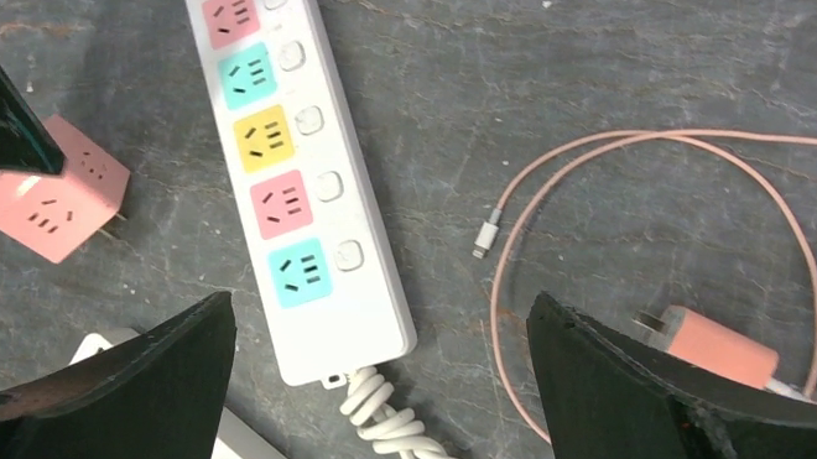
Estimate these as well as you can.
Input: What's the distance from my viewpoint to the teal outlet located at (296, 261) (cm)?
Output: approximately 30.8 cm
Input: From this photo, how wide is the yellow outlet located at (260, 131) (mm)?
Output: approximately 32 mm
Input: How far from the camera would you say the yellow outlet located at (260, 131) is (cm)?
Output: approximately 32.1 cm
